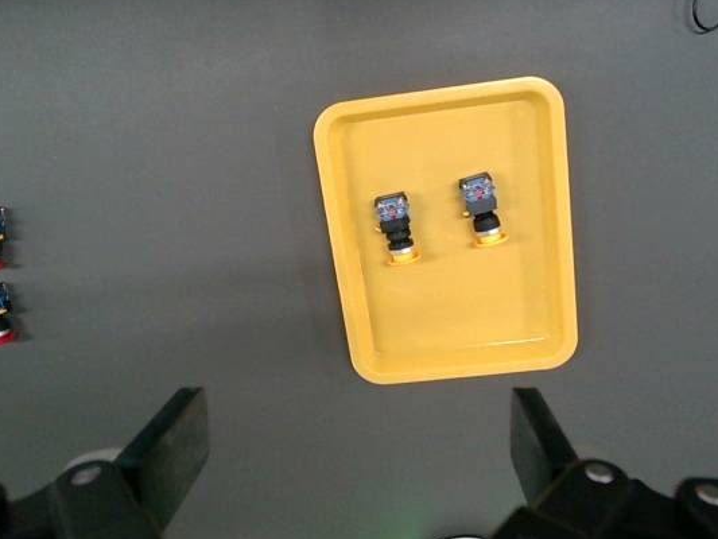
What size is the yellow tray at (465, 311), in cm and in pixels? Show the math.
Actual size ≈ 33.2 cm
Edge pixels: (434, 91), (472, 375)
Size in the image = √((472 - 434)² + (375 - 91)²) = 287 px
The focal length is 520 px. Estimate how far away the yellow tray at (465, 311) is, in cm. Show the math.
Distance = focal length × actual size / size in the image = 520 × 33.2 / 287 = 60.2 cm
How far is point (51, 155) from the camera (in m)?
0.62
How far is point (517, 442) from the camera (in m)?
0.14
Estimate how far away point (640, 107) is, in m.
0.56
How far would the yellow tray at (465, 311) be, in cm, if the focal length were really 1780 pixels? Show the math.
Distance = focal length × actual size / size in the image = 1780 × 33.2 / 287 = 205.9 cm
